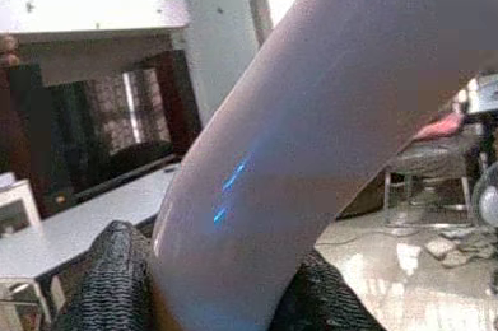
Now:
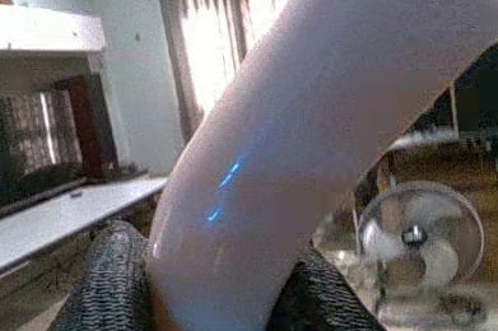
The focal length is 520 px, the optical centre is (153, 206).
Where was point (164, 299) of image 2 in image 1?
on the gripper
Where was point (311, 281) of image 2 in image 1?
on the gripper
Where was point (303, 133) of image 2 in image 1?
moved
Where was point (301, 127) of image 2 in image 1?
moved
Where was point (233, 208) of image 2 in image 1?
moved
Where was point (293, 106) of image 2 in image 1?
moved
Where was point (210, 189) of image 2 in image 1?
moved
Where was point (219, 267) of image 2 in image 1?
moved
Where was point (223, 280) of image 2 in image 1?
moved
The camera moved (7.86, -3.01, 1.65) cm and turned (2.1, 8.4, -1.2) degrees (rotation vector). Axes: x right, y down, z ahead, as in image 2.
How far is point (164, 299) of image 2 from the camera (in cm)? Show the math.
Same point in image 1: it moves with the camera, so can't triangulate
Depth ≈ 7.7 cm
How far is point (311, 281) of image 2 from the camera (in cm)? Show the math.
Same point in image 1: it moves with the camera, so can't triangulate
Depth ≈ 7.5 cm
